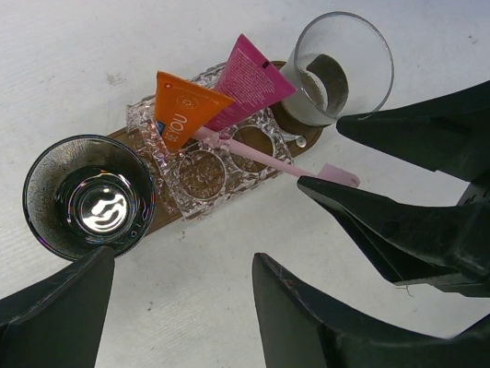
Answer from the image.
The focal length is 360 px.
would 0.09 meters of forward travel leave the gripper short of the orange toothpaste tube
(1) No (2) Yes
(2)
